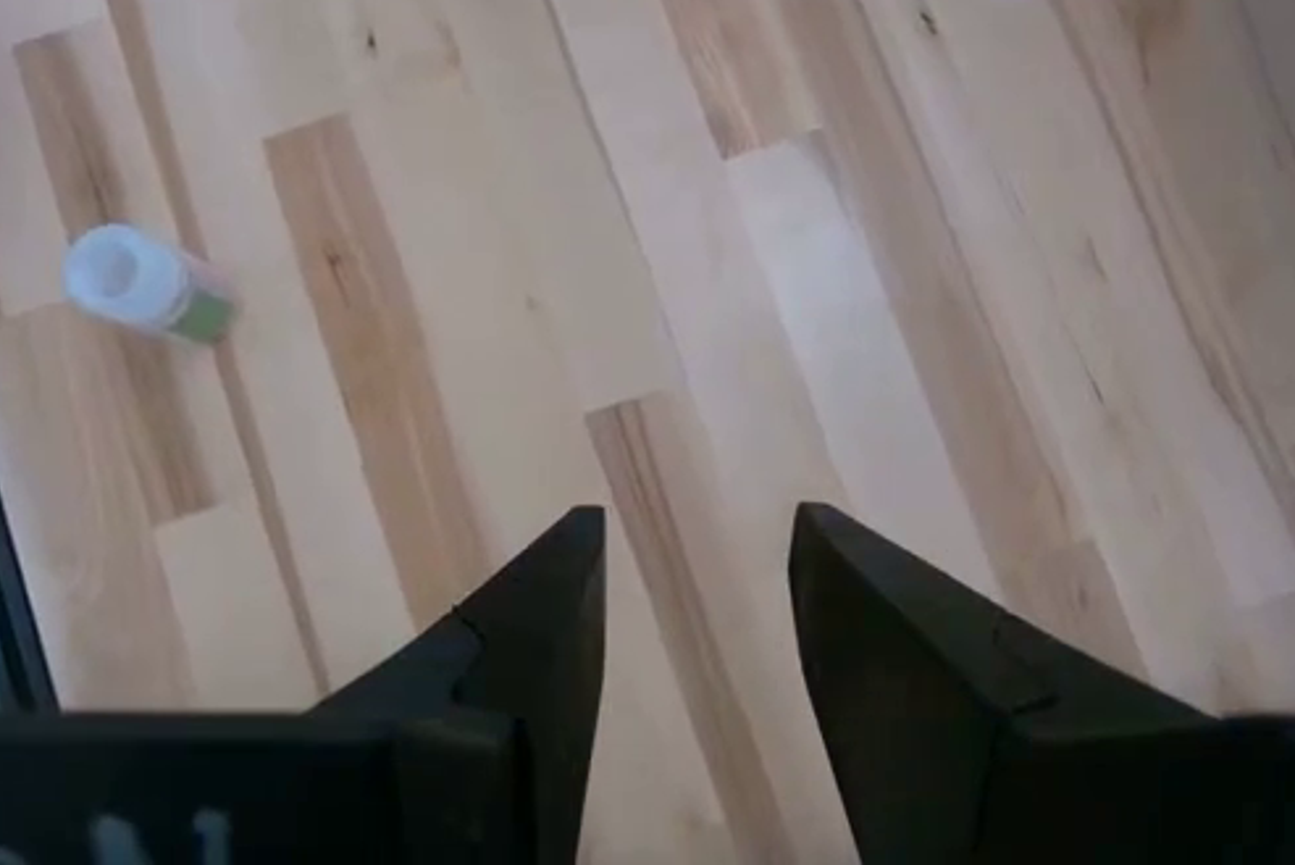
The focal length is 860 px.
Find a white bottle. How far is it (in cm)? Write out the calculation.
Location: (143, 285)
Edges: (67, 255), (231, 310)
Size in pixels = √((231 − 67)² + (310 − 255)²) = 173 px
Actual size ≈ 6.1 cm
Depth = focal length × actual size / size in pixels = 860 × 6.1 / 173 = 30.3 cm
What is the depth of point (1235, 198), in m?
0.35
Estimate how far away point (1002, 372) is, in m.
0.34
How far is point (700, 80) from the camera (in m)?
0.35
